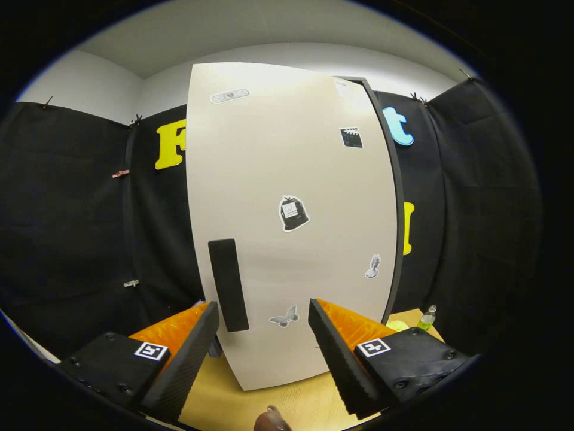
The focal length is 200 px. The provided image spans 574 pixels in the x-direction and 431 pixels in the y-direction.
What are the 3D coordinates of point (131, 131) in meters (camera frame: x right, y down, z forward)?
(-0.921, -0.614, 0.816)

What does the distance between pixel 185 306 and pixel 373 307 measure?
0.988 metres

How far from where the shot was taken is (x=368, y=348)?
0.068 m

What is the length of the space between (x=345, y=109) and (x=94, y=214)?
1061 mm

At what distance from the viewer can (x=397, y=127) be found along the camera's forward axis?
2.800 ft

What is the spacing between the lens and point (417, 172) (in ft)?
2.850

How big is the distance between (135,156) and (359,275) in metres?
1.211

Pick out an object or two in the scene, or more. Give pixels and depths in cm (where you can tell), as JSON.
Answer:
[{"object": "small bottle", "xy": [429, 318]}, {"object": "shoe cabinet door", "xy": [287, 227]}, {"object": "square black-and-white marker", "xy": [150, 351], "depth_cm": 5.3}, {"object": "wooden table", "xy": [233, 400]}]

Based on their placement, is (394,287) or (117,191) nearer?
(394,287)

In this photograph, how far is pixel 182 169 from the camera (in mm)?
840

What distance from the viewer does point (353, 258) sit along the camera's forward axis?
1.025 ft

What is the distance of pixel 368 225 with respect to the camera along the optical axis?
0.317 m

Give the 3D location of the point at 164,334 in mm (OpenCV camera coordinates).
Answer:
(-70, 81, 78)

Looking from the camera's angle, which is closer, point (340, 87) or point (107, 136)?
point (340, 87)

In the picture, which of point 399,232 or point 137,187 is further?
point 137,187

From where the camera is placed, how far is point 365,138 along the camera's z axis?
0.314m

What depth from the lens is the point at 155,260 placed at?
2.733 ft

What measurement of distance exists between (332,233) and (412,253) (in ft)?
2.959
